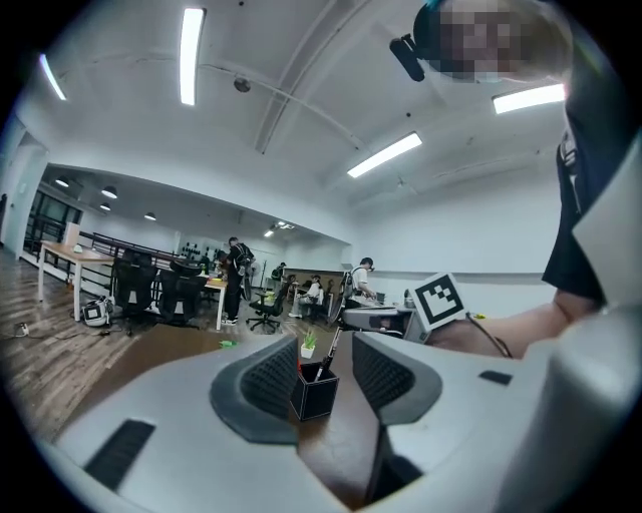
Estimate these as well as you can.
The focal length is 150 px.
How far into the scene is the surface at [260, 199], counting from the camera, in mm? Estimated at 2665 mm.
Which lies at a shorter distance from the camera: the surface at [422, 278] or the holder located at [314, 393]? That's the holder located at [314, 393].
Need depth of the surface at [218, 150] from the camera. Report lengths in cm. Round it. I'd estimate 217 cm.
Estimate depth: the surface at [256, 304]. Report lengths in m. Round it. I'd say 2.56 m.
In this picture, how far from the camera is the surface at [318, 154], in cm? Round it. Looks like 266 cm.
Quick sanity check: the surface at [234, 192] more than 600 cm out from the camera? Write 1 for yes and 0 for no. 0
